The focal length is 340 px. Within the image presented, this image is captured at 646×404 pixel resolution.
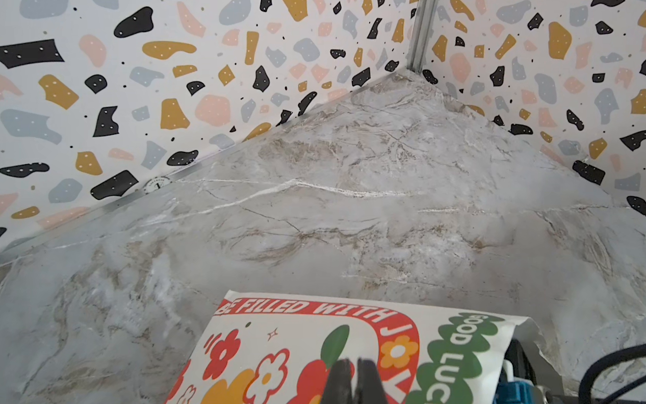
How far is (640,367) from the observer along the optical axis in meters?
0.381

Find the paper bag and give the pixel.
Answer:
[246, 374]

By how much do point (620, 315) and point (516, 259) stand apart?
142mm

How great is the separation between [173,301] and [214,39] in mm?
337

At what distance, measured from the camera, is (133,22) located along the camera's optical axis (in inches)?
17.04

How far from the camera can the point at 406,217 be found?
0.510m

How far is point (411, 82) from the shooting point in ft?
2.456

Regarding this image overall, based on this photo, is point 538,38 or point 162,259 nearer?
point 162,259

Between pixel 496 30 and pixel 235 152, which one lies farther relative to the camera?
pixel 496 30

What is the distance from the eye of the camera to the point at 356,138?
2.043 feet

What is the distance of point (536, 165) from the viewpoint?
0.589 meters

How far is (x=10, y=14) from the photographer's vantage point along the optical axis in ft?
1.204

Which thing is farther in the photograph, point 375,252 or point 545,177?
point 545,177

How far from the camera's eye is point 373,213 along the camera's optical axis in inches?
20.27

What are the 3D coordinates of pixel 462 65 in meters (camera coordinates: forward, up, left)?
(0.736, 0.289, -0.319)

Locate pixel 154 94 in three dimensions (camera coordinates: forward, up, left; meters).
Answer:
(0.498, 0.141, 0.231)

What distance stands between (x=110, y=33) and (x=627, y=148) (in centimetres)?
80.8

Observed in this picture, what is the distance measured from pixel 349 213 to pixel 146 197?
11.78 inches
